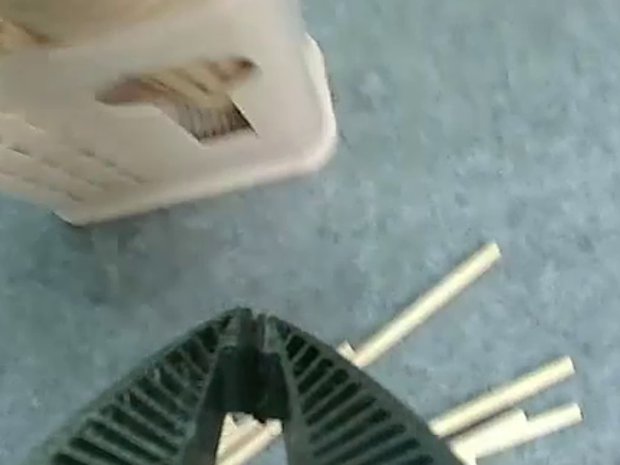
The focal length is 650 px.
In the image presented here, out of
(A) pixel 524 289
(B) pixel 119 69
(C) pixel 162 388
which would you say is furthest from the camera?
(A) pixel 524 289

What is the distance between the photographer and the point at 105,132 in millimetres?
210

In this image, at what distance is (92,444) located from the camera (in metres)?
0.091

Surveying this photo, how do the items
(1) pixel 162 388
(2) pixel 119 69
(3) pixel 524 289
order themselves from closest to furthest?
(1) pixel 162 388, (2) pixel 119 69, (3) pixel 524 289

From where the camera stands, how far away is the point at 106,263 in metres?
0.305

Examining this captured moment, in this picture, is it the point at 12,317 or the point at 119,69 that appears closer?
the point at 119,69

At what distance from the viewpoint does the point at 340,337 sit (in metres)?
0.283

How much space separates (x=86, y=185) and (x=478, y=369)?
0.180m

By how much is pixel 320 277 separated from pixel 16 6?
0.597 ft

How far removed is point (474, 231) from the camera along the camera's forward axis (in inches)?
11.12

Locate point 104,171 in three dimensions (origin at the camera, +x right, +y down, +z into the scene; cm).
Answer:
(-8.1, -2.4, 25.2)

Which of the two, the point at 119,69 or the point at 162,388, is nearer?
the point at 162,388

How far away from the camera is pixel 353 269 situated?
28.7 centimetres

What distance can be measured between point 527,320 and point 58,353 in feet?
0.689

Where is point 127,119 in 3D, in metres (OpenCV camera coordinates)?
(-0.058, -0.036, 0.204)

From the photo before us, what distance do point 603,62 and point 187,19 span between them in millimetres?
212

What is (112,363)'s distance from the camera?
29.6cm

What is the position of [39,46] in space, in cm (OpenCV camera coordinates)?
(-6.4, -4.4, 15.0)

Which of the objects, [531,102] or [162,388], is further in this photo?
[531,102]

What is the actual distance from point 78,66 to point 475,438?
20.6cm

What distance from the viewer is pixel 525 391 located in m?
0.266

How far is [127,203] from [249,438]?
0.396 ft

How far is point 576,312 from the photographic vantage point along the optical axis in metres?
0.271
